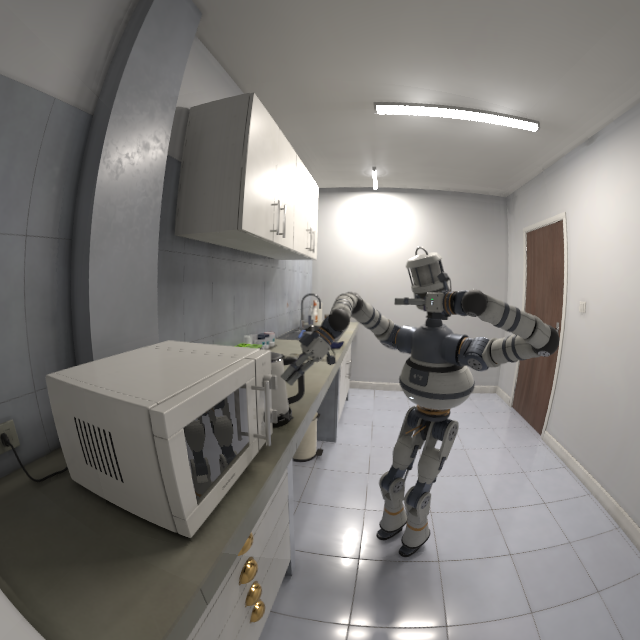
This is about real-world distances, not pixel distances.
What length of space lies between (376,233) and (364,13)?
278.2 centimetres

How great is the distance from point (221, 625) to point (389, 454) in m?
1.988

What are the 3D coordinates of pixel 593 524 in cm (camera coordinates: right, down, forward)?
(164.4, 122.9, 99.8)

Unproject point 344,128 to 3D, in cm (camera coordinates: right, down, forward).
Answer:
(19.1, -149.4, 205.6)

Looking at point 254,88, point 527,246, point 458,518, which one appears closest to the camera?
point 458,518

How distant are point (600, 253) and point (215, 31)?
107.61 inches

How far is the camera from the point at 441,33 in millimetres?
904

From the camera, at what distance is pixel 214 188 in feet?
3.544

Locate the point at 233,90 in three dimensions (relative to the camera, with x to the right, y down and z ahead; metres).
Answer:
(-0.516, -1.369, 1.412)

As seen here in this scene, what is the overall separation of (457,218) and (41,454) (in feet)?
13.376

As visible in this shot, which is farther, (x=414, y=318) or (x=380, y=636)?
(x=414, y=318)

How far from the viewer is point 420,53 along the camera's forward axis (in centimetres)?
109.0

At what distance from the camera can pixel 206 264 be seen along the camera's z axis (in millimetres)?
1411

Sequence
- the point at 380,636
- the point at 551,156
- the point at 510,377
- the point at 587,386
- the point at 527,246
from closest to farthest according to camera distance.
1. the point at 380,636
2. the point at 587,386
3. the point at 551,156
4. the point at 527,246
5. the point at 510,377

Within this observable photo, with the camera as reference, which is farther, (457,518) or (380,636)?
(457,518)

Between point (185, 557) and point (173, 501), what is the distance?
0.109m

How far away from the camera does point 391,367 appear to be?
3715 millimetres

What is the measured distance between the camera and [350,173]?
3.078m

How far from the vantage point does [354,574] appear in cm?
107.1

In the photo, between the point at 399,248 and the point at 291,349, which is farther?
the point at 399,248

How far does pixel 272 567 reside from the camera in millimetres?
793

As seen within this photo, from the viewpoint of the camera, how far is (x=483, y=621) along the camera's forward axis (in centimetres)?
67.9

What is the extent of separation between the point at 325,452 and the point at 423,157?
8.991 feet
